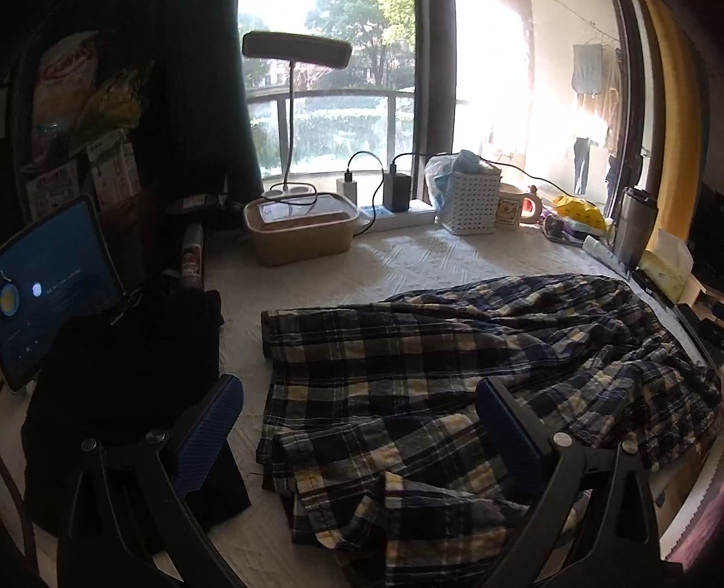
[request] What's the distance from my viewpoint to the surface at <315, 487>? Use centimeters. No need to be exact.
[reply] 13 cm
[request] What's the distance from my viewpoint to the surface at <156, 377>? Use centimeters. No need to be exact.
[reply] 19 cm
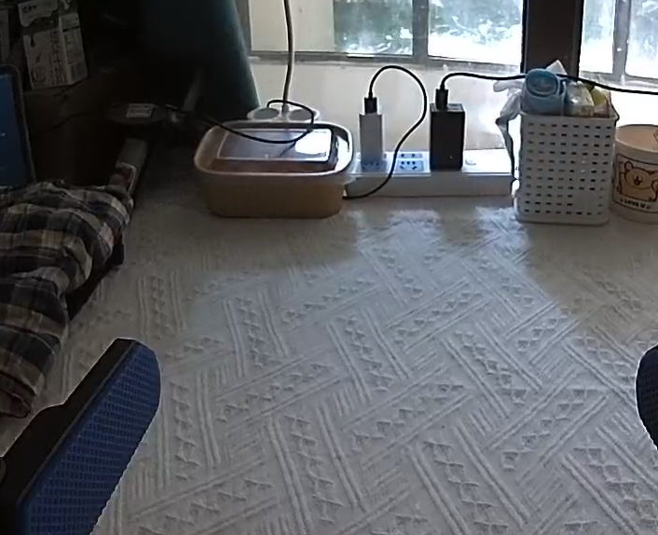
[request] What's the distance from my viewpoint to the surface at <562, 211>? Use centimeters. No need to be exact.
[reply] 54 cm
[request] What's the distance from my viewpoint to the surface at <655, 473>? Use centimeters. No need to be exact.
[reply] 29 cm
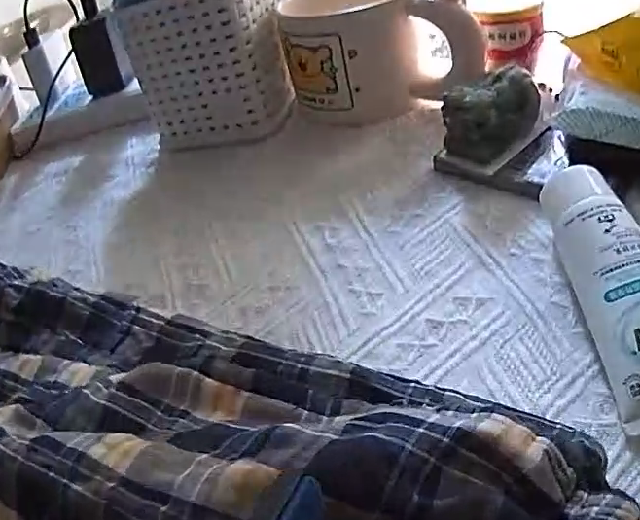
[request] What's the distance from my viewpoint to the surface at <5, 273>? Use centimeters. No need to be exact.
[reply] 32 cm
[request] What's the distance from my viewpoint to the surface at <298, 311>? Use centimeters. No need to be exact.
[reply] 28 cm
